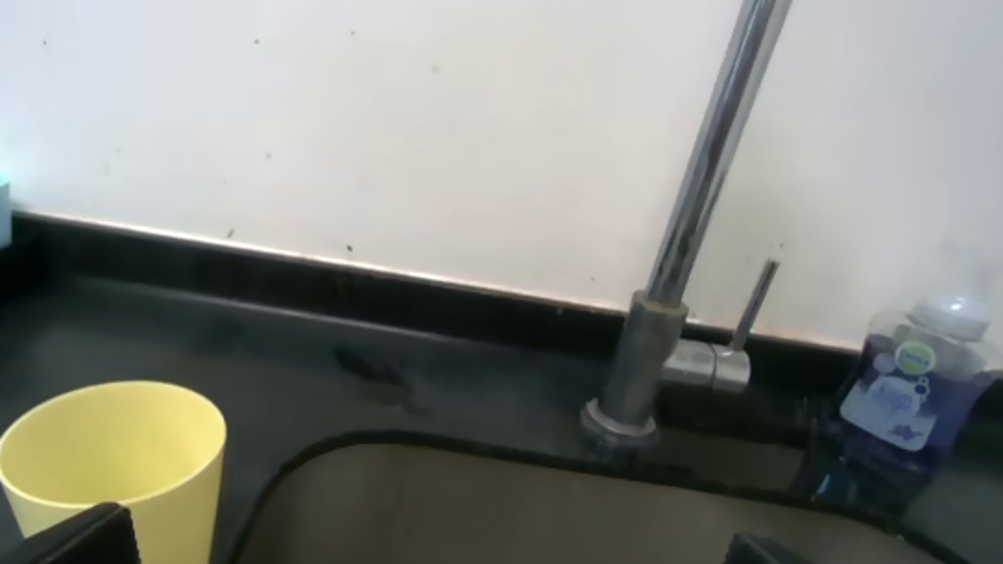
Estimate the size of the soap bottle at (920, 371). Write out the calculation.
Real size ≈ 13.3 cm
Opposite edges: (858, 467), (969, 298)
Apparent size = √((969 − 858)² + (467 − 298)²) = 202 px
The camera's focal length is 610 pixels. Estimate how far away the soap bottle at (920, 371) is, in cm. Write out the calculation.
Depth = focal length × real size ÷ apparent size = 610 × 13.3 ÷ 202 = 40.2 cm
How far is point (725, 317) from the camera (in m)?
0.501
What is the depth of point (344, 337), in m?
0.484
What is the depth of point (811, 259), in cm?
47.6
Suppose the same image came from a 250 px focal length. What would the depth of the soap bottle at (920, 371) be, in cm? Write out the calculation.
Depth = focal length × real size ÷ apparent size = 250 × 13.3 ÷ 202 = 16.5 cm
